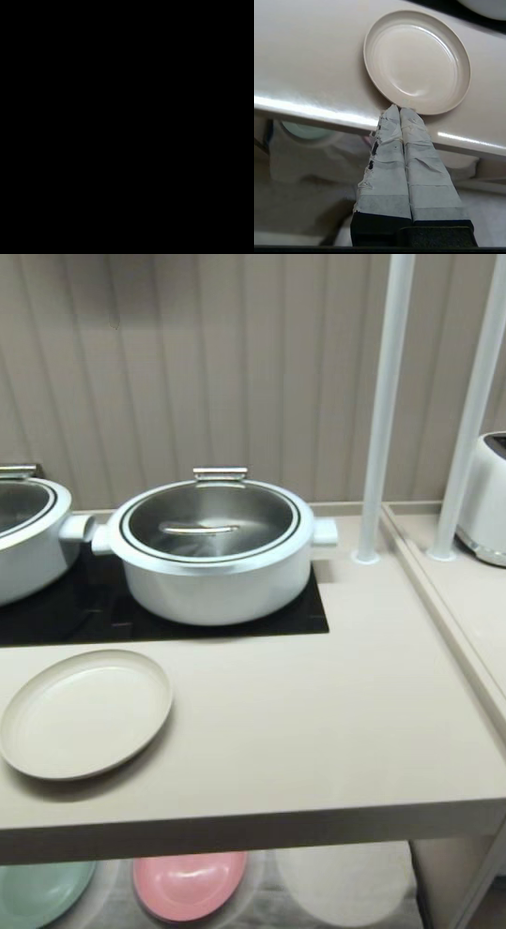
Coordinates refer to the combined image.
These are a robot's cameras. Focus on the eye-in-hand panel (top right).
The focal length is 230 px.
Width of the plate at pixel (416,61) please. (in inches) Just about 7.7 inches.
